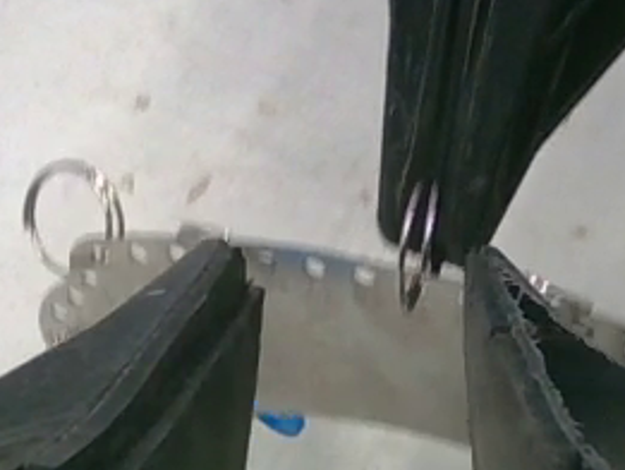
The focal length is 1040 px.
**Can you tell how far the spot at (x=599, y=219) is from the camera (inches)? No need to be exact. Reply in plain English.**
The spot at (x=599, y=219) sits 13in from the camera.

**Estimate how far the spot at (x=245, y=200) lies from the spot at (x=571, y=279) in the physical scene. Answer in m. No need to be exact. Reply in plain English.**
Taking depth into account, the spot at (x=571, y=279) and the spot at (x=245, y=200) are 0.11m apart.

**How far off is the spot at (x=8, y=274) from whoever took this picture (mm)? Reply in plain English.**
The camera is separated from the spot at (x=8, y=274) by 321mm.

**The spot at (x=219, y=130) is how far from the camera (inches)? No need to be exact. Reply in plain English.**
The distance between the lens and the spot at (x=219, y=130) is 14in.

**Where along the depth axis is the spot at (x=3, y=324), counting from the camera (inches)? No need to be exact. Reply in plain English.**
From the viewpoint of this photo, the spot at (x=3, y=324) is 12in away.

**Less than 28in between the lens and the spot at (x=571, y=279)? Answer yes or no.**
yes

